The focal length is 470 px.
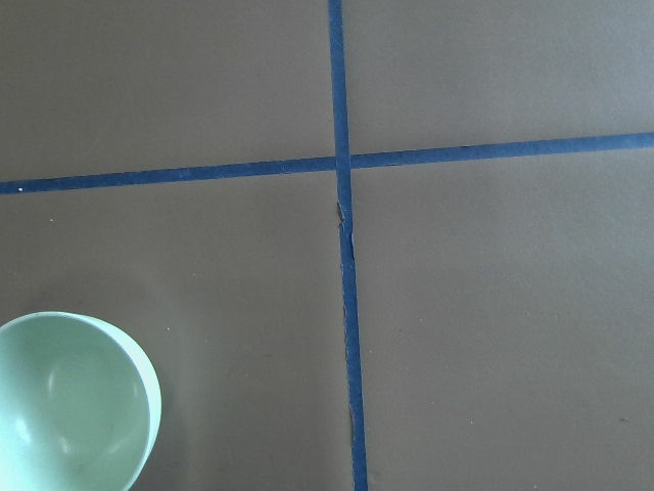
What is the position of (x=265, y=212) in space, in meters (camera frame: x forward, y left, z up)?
(0.352, 0.046, 0.023)

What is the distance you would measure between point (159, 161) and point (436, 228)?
214 millimetres

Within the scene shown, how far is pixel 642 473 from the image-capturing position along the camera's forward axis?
328 millimetres

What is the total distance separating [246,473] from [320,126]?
0.866 feet

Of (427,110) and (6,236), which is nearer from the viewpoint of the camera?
(427,110)

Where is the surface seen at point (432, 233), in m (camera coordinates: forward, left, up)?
(0.341, -0.076, 0.007)

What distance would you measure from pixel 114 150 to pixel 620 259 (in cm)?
38.0

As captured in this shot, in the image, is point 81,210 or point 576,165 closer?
point 576,165

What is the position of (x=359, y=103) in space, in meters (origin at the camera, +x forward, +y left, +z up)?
(0.346, -0.023, 0.103)

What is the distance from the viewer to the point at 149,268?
35.9cm

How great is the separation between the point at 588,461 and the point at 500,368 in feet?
0.291

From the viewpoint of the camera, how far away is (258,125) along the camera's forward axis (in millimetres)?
353

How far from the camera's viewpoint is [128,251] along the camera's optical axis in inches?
14.20

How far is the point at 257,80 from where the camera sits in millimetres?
353

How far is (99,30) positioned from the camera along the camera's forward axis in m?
0.364

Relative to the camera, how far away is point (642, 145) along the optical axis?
0.329 meters

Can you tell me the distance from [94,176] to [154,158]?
50mm

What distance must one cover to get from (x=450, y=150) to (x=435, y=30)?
3.49 inches

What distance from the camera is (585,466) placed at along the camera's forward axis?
0.331 m

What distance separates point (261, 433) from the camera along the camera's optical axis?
1.151 ft
